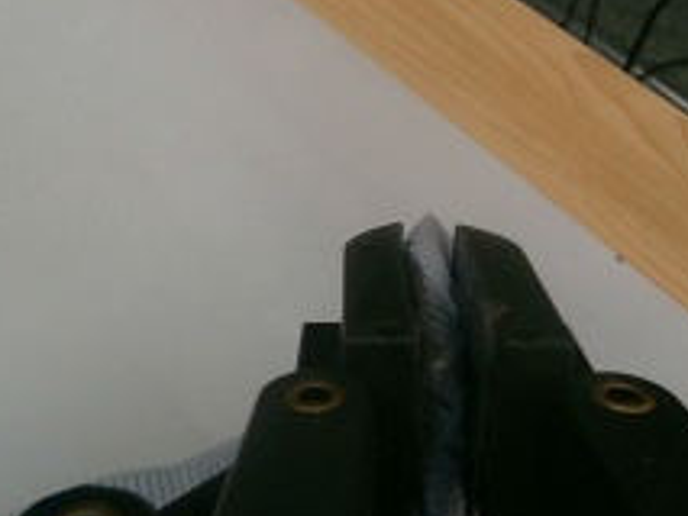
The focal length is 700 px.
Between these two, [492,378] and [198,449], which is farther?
[198,449]

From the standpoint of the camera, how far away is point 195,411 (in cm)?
21.5

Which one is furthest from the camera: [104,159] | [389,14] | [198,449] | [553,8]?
[553,8]

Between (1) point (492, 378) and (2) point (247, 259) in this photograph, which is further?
(2) point (247, 259)

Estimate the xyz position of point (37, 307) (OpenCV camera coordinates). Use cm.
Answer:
(-10.0, 1.6, 23.2)

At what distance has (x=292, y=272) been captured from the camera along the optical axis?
0.792 ft

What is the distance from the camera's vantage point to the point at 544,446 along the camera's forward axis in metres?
0.078

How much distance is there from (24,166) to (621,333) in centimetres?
22.1

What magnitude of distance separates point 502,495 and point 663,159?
0.255 m

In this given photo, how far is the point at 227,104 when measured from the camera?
279mm

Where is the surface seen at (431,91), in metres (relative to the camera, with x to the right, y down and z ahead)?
(0.039, -0.074, 0.311)

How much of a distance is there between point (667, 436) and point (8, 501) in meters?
0.192

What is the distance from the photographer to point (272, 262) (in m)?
0.243

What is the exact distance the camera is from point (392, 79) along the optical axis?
289 mm

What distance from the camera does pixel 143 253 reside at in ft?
0.799

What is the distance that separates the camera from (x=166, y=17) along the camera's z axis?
30.4 cm

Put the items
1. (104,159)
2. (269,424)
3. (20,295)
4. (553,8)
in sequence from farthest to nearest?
(553,8) → (104,159) → (20,295) → (269,424)

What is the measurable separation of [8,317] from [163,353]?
5.3 cm

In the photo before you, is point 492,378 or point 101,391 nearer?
point 492,378

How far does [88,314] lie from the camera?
0.231 m

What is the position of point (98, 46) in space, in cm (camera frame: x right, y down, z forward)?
(-10.2, -8.9, 29.4)

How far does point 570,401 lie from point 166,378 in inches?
6.67

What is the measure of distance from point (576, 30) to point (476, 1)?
0.997 metres
